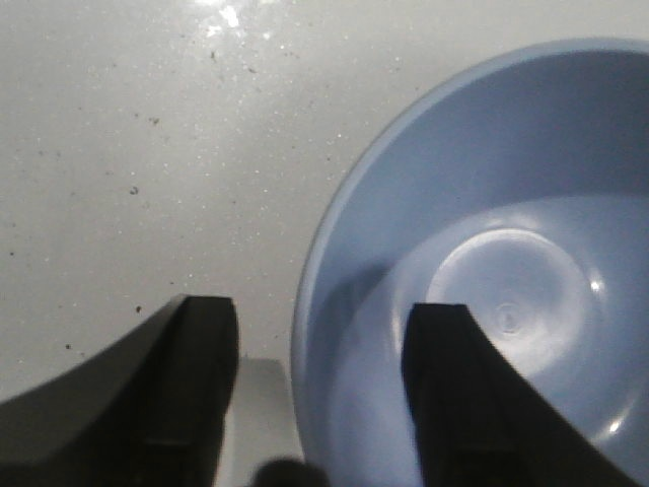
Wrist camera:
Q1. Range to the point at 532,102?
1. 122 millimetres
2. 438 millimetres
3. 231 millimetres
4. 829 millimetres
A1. 1.

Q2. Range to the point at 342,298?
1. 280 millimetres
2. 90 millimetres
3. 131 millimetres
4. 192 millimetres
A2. 3.

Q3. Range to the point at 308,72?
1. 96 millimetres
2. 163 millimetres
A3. 2.

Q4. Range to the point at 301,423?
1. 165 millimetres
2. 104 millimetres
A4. 2.

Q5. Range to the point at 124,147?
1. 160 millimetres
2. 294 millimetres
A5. 1.

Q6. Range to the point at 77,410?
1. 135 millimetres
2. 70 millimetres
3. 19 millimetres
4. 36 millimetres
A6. 2.

